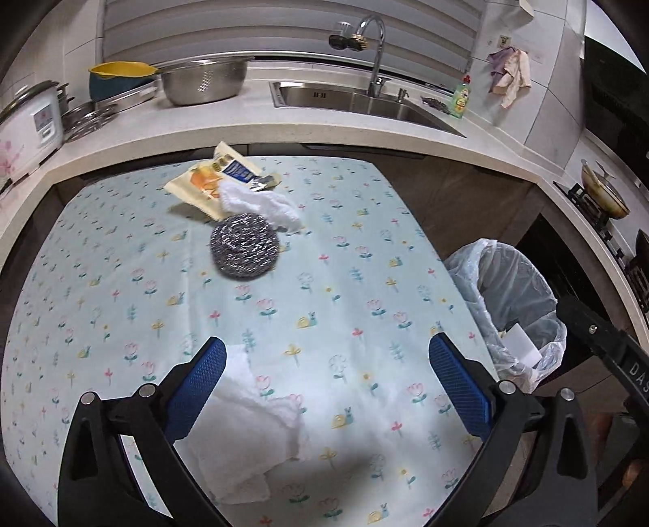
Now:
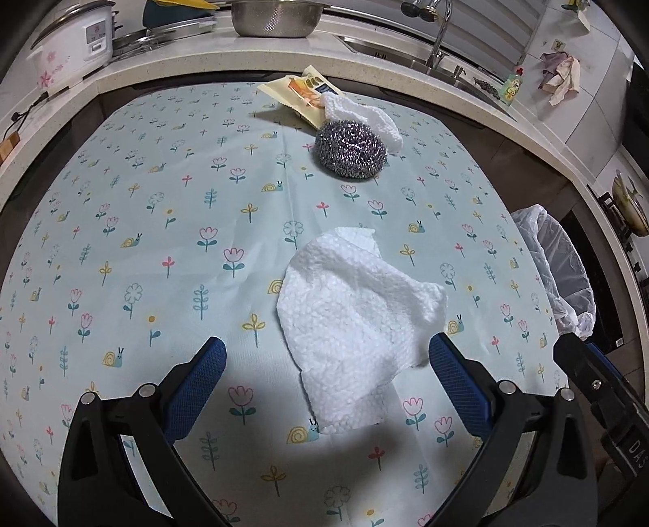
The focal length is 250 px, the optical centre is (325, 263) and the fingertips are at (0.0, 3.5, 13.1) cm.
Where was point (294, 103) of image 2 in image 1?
[197, 198]
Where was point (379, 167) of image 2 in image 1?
[272, 259]
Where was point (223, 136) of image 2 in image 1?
[143, 241]
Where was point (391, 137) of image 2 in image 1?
[288, 218]
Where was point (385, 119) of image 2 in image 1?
[280, 201]
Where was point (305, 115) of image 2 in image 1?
[207, 210]
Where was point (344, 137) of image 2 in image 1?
[230, 239]
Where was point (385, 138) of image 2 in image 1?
[282, 221]
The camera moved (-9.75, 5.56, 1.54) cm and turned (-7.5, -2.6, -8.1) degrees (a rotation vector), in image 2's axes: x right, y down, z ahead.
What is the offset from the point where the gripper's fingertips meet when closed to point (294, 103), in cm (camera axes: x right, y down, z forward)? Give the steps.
In image 1: (197, 198)
Lens distortion: too large to triangulate
Depth by eye: about 26.1 cm
Right of the camera: about -3.8 cm
Down from the camera: about -19.7 cm
From the fingertips = (right, down, depth) - fingertips = (-3.8, -19.7, 26.1) - (0.0, 3.5, 13.1) = (-3.8, -23.2, 13.0) cm
Is that point where the fingertips would close? no
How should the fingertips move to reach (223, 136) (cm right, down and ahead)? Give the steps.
In image 1: (143, 241)
Lens distortion: too large to triangulate
Depth by eye: about 25.4 cm
Right of the camera: about -12.2 cm
Down from the camera: about -15.3 cm
From the fingertips = (right, down, depth) - fingertips = (-12.2, -15.3, 25.4) - (0.0, 3.5, 13.1) = (-12.2, -18.8, 12.3) cm
Is that point where the fingertips would close? no
